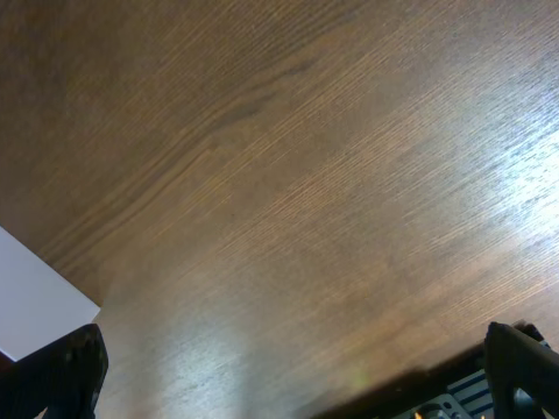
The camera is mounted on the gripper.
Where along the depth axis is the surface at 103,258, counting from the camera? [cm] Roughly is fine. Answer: The surface at 103,258 sits about 36 cm away.
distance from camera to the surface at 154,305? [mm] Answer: 380 mm.
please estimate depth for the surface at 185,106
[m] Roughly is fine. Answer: Approximately 0.30 m.
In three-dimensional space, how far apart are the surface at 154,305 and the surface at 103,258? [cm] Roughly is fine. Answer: Looks like 7 cm.
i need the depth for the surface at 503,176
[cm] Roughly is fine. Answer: Approximately 30 cm.
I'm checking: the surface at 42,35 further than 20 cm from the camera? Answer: yep
